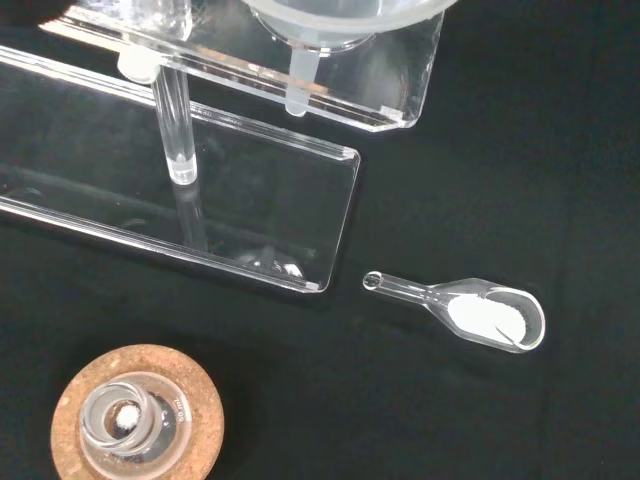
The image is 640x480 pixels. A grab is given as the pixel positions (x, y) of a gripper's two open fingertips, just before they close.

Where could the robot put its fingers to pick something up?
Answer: [[469, 346], [497, 270]]

